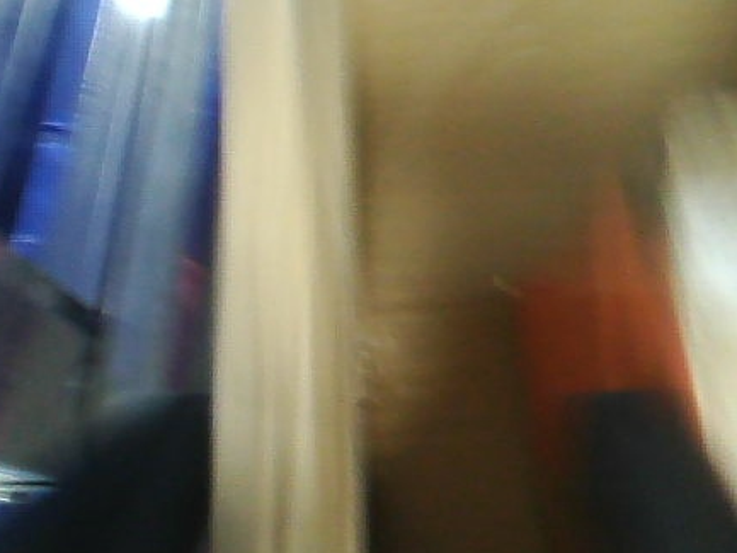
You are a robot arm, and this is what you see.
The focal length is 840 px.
Check if the pale cardboard wall @ 293,261 is closer to camera than the surface at 710,261. True or false?
Answer: true
From the camera's point of view, how much farther is the surface at 133,254 than the surface at 676,380? (in inches) Digits only.
Answer: 6.8
Which is nearer in depth, the surface at 298,104 or the surface at 552,455?
Answer: surface at 298,104
Which has the lower depth value, the surface at 342,330 or the surface at 703,368?
Answer: surface at 342,330
